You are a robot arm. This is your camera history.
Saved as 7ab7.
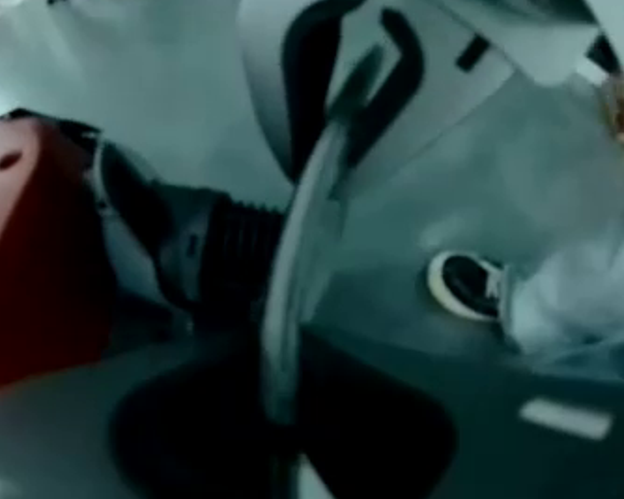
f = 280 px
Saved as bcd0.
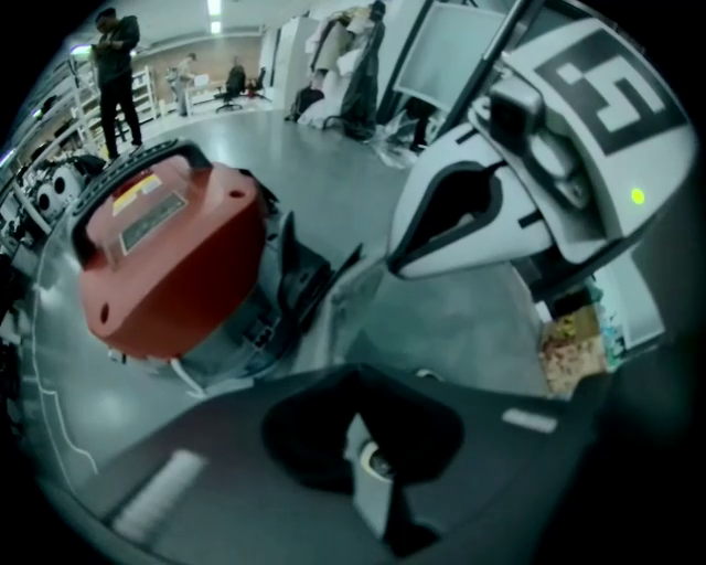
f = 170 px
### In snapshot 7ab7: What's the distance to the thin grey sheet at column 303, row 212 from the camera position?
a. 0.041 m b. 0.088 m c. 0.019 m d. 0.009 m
b. 0.088 m

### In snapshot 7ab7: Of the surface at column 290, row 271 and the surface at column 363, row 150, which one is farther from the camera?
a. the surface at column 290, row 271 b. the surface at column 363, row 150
b. the surface at column 363, row 150

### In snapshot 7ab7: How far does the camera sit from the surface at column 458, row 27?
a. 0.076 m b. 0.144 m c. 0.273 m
a. 0.076 m

